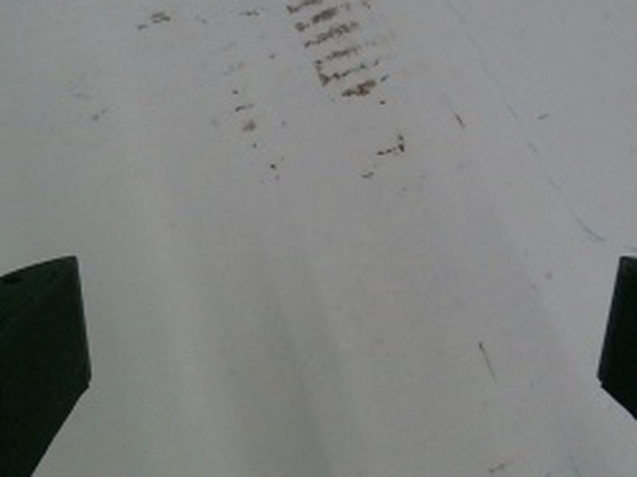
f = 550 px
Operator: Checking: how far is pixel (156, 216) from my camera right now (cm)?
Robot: 23 centimeters
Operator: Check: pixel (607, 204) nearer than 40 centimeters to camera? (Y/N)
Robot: Y
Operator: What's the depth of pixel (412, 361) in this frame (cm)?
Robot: 22 centimeters
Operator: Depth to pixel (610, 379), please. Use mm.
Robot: 97 millimeters
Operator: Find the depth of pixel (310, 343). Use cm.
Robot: 21 centimeters
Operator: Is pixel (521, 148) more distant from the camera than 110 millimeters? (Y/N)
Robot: Y
